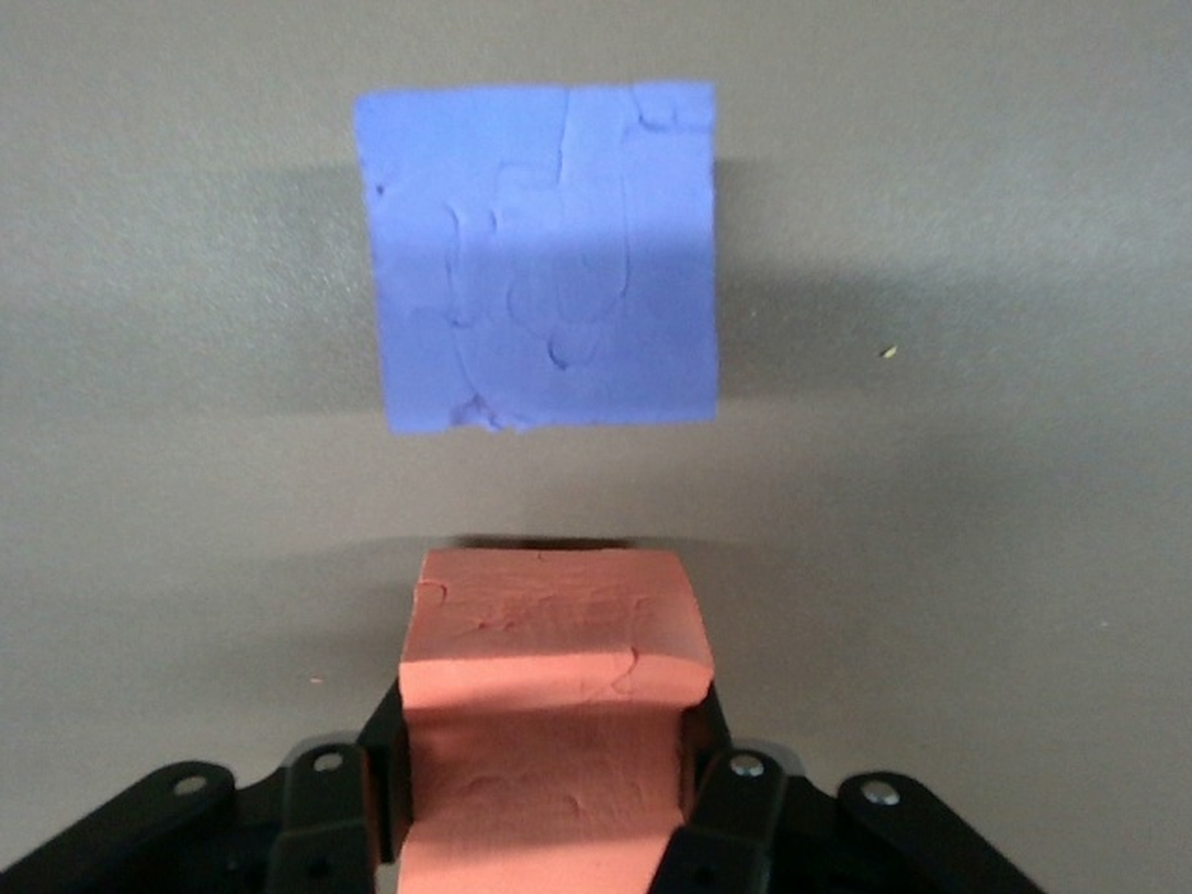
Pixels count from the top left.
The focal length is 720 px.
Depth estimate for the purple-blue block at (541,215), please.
About 0.124m
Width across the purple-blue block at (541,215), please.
About 0.059m
